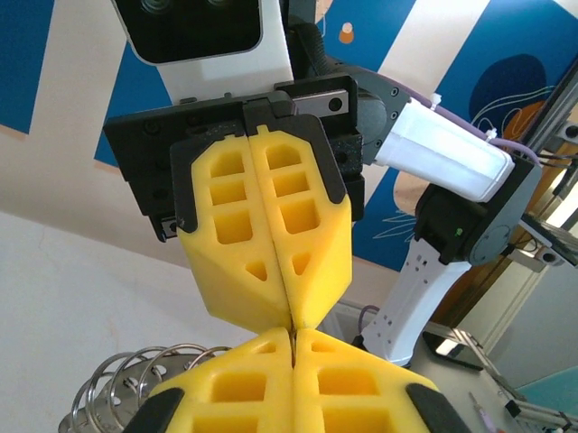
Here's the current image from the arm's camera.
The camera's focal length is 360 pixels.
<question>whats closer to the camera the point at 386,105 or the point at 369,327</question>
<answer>point at 386,105</answer>
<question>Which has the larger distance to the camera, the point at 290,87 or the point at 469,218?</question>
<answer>point at 469,218</answer>
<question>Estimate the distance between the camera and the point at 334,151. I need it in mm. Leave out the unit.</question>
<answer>155</answer>
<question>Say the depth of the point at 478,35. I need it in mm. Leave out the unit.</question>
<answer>651</answer>
